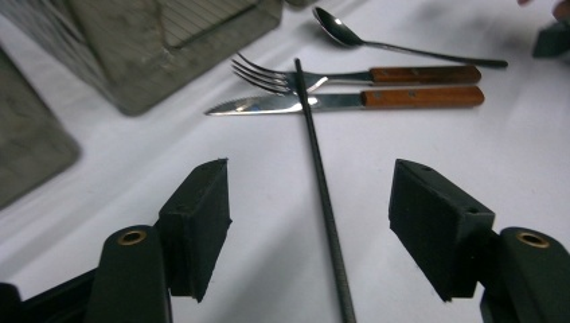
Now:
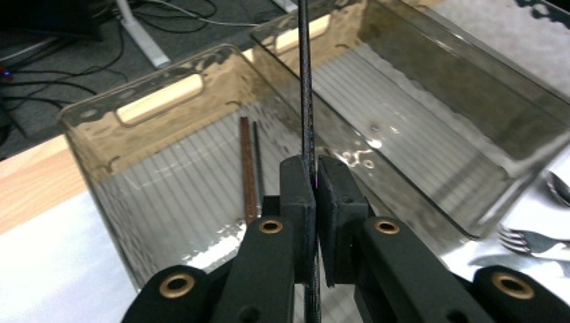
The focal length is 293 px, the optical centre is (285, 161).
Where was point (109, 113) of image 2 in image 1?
out of view
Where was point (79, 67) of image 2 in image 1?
out of view
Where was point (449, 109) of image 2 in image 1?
out of view
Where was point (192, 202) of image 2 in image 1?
out of view
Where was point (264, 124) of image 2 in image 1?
out of view
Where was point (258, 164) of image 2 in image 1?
out of view
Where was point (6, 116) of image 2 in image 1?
out of view
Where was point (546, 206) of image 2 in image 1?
[324, 49]
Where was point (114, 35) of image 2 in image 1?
out of view
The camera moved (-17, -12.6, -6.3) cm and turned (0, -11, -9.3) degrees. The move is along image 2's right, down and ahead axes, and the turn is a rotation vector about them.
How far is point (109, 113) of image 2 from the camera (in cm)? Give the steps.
In image 1: out of view, so can't triangulate
Estimated depth ≈ 25.1 cm
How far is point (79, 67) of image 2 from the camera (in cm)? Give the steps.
In image 1: out of view, so can't triangulate
Estimated depth ≈ 129.0 cm
